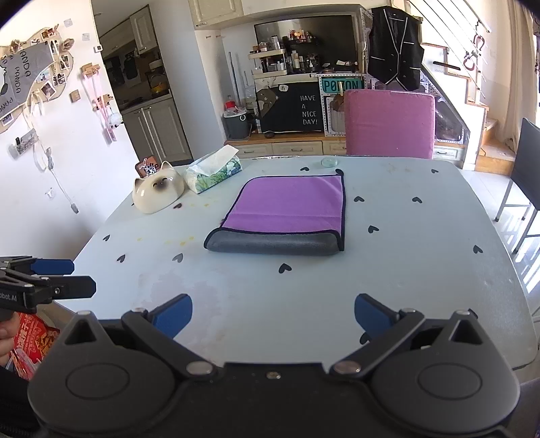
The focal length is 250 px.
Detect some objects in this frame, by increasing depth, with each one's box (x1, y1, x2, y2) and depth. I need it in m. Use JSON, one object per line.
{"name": "purple towel", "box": [205, 175, 345, 255], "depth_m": 0.609}
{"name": "white cat-shaped container", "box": [133, 161, 185, 214], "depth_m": 0.696}
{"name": "tissue pack", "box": [184, 145, 242, 194], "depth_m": 0.758}
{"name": "black vest", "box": [368, 6, 424, 91], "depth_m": 1.405}
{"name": "pink chair", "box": [344, 90, 435, 159], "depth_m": 1.723}
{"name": "teal license plate", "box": [322, 77, 364, 93], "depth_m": 1.826}
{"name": "black letter board", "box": [261, 82, 323, 132], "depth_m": 2.109}
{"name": "gray trash bin", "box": [223, 110, 251, 140], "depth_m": 2.364}

